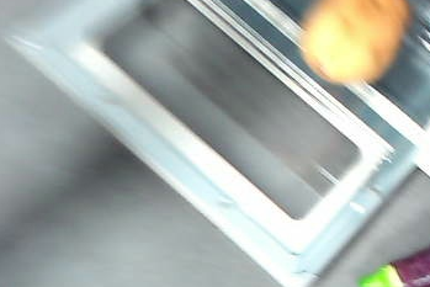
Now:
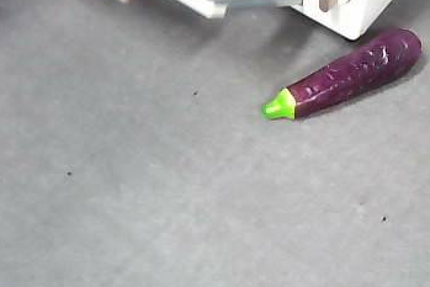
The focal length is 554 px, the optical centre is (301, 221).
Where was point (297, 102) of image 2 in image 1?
[401, 283]
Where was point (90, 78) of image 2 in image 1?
[168, 215]
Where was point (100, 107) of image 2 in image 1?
[177, 257]
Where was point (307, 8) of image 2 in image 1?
[426, 168]
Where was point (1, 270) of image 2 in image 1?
out of view
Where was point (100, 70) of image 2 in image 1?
[180, 206]
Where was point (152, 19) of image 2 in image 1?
[242, 141]
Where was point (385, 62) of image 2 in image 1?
out of view
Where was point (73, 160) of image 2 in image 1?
out of view
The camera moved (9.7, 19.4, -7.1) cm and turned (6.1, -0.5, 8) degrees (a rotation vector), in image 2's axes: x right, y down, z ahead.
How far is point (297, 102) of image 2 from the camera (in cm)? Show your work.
Match in image 1: (401, 283)
Lens distortion: small
Without the rotation = (401, 283) rotated by (-6.1, 0.5, -8) degrees = (420, 328)
Parallax in y = 328 - 102 = 226 px
Pixels from centre = 328 - 221 = 107 px
Depth = (focal length · move down - pixels from centre · move ahead) / parallax = (554 · 19.4 - 107 · (-7.1)) / 226 = (10747.6 - (-759.7)) / 226 = 11507.3 / 226 = 50.9 cm
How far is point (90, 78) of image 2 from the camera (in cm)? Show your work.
Match in image 1: (168, 215)
Lens distortion: small
Without the rotation = (168, 215) rotated by (-6.1, 0.5, -8) degrees = (177, 292)
Parallax in y = 292 - 78 = 214 px
Pixels from centre = 292 - 221 = 71 px
Depth = (focal length · move down - pixels from centre · move ahead) / parallax = (554 · 19.4 - 71 · (-7.1)) / 214 = (10747.6 - (-504.1)) / 214 = 11251.7 / 214 = 52.6 cm
